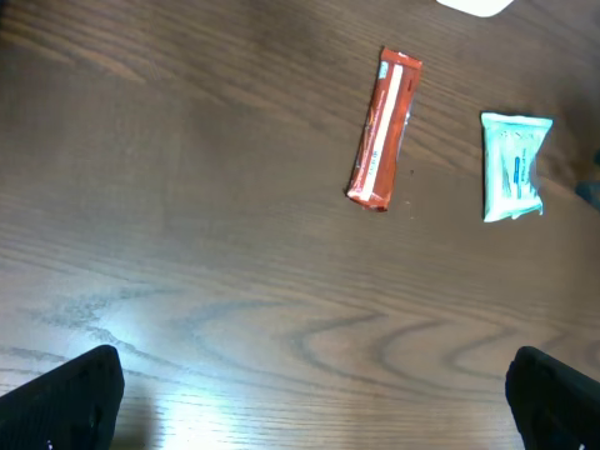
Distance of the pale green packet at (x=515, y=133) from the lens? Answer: 506 mm
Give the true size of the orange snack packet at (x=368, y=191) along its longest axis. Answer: 175 mm
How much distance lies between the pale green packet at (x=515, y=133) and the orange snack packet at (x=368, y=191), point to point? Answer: 220 mm
